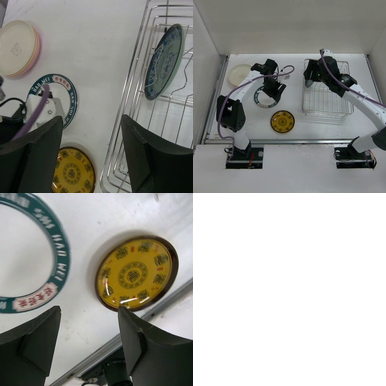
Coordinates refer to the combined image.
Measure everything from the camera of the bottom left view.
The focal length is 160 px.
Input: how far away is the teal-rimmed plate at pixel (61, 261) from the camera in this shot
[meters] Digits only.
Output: 0.223
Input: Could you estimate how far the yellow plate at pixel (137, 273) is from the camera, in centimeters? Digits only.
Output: 27.9
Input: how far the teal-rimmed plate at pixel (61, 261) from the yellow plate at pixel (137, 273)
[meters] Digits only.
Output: 0.134
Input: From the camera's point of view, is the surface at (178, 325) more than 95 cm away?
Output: no
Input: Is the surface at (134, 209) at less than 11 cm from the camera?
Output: no
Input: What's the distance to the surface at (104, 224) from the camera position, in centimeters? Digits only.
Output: 22.4
